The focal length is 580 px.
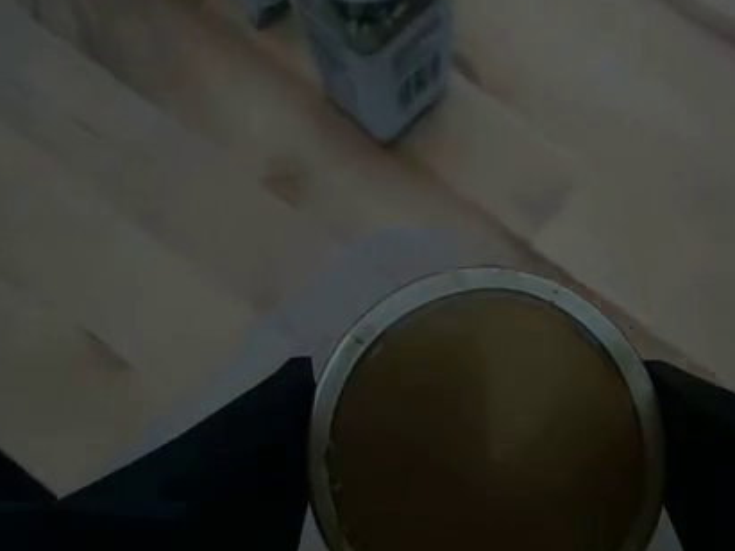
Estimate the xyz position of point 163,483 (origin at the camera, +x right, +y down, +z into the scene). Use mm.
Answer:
(-21, 22, 64)

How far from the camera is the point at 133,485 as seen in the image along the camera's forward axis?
0.208 ft

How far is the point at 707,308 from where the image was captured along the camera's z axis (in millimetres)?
226

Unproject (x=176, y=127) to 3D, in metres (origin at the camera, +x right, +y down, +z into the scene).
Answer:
(-0.084, -0.065, 0.268)

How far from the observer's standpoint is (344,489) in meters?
0.090

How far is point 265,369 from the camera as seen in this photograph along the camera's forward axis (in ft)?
0.799

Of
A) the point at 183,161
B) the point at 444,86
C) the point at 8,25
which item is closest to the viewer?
the point at 444,86

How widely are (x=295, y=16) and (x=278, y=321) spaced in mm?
140

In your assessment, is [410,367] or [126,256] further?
[126,256]

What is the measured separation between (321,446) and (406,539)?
0.019m

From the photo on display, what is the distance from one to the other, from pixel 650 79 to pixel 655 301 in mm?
100

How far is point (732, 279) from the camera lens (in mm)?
227

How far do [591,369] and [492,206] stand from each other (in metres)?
0.162

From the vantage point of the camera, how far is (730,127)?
0.783 feet

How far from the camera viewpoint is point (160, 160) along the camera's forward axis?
0.266 m

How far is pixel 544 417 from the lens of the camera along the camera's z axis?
0.090 meters

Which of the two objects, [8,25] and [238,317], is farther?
[8,25]
